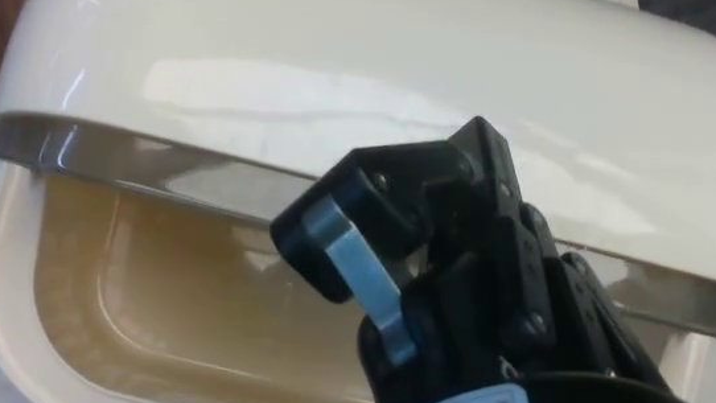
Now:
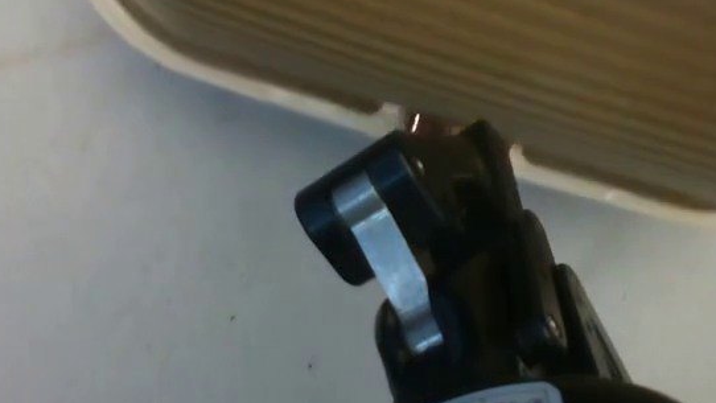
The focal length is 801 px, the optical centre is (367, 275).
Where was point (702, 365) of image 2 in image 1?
out of view
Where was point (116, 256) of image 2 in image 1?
out of view
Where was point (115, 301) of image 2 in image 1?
out of view
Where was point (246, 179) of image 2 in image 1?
out of view
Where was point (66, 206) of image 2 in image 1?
out of view
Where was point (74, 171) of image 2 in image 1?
out of view
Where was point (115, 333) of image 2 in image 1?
out of view
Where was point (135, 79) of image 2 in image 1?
out of view
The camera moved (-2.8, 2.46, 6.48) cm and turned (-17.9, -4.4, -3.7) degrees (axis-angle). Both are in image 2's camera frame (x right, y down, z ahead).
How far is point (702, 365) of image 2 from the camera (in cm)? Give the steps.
Match in image 1: out of view, so can't triangulate
Depth by eye ≈ 51.2 cm
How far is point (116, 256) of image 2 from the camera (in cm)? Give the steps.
Match in image 1: out of view, so can't triangulate
Depth by eye ≈ 48.0 cm
